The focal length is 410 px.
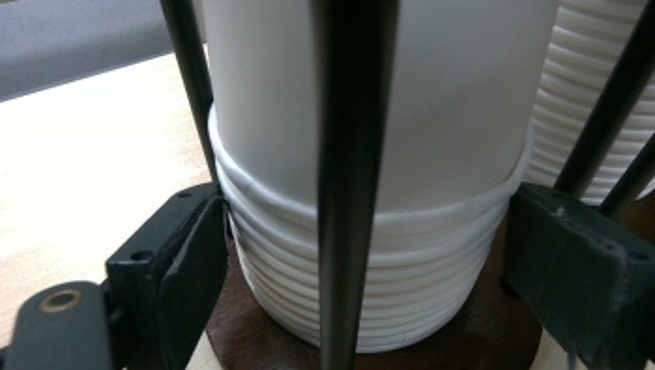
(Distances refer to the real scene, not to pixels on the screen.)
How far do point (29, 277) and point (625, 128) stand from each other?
7.82 inches

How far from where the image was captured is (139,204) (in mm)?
163

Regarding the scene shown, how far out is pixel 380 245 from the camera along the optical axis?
0.249ft

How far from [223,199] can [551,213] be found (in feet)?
0.214

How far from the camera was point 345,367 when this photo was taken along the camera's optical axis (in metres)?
0.065

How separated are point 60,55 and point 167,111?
1.675m

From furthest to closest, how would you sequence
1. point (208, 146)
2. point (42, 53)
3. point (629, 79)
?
point (42, 53), point (208, 146), point (629, 79)

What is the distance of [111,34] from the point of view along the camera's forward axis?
1650 mm

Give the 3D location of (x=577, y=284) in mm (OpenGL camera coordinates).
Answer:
(43, -17, -69)

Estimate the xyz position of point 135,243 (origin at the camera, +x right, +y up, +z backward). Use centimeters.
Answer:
(-3.2, -1.0, -6.8)

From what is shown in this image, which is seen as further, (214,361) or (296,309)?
(214,361)

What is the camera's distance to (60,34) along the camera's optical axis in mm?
1647

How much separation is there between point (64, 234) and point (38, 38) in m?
1.919

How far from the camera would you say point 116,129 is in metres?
0.198

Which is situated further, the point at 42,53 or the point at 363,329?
the point at 42,53

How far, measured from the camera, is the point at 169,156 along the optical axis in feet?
0.602

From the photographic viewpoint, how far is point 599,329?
6.5 cm

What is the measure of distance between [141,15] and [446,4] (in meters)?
2.058

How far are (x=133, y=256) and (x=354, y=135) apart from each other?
4.9 cm

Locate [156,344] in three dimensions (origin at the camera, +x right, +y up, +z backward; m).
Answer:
(-0.027, -0.026, -0.065)

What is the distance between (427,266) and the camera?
0.242 ft

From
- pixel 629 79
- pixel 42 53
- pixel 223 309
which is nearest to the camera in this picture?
pixel 629 79

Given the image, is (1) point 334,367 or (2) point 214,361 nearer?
(1) point 334,367
